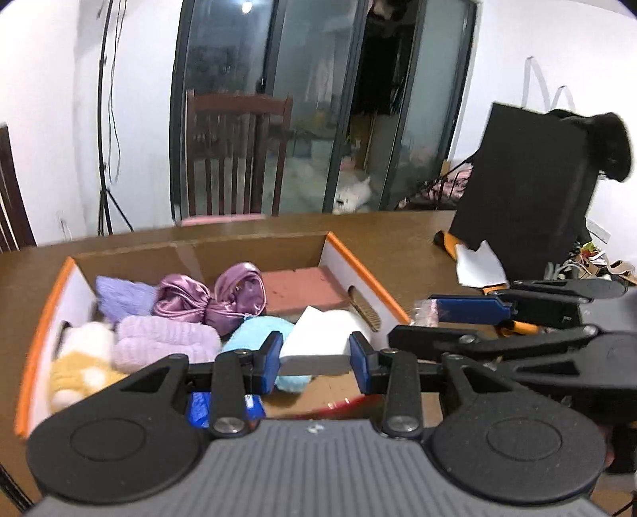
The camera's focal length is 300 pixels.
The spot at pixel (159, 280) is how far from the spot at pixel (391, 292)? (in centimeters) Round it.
31 cm

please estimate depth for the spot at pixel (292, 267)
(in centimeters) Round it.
38 cm

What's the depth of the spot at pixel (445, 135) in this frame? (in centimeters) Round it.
231 cm

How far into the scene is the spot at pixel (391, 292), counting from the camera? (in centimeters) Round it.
41 cm

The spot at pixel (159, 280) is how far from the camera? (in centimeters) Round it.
31 cm

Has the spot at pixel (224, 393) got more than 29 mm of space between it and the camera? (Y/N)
Y

